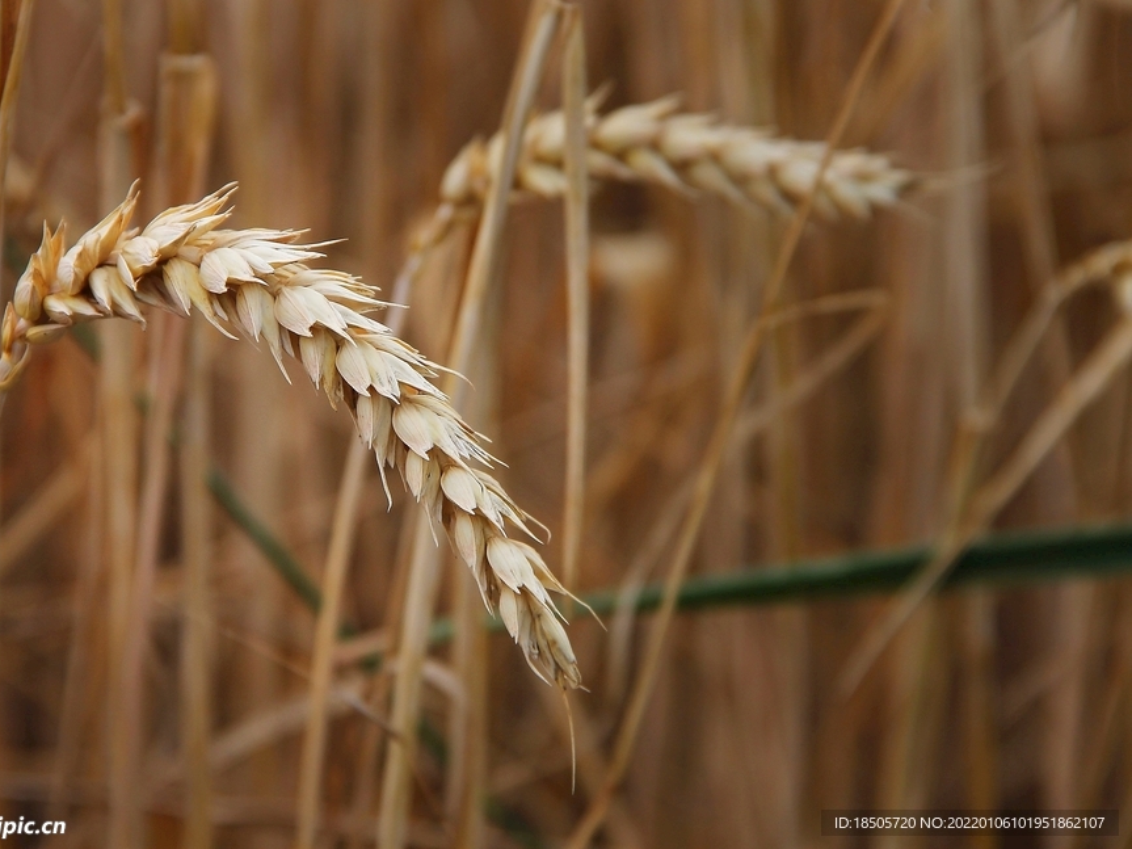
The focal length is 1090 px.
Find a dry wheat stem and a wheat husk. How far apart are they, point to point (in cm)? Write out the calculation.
Dry wheat stem: at (576, 289), depth ≈ 18.3 cm
Wheat husk: at (331, 358), depth ≈ 12.9 cm
Difference in the image plane ≈ 3.7 cm
Depth difference = 18.3 − 12.9 = 5.4 cm
Total distance = √(difference in the image plane² + depth difference²) = √(3.7² + 5.4²) = 6.5 cm
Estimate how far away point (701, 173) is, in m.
0.196
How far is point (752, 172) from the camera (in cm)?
19.7
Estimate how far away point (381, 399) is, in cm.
12.8
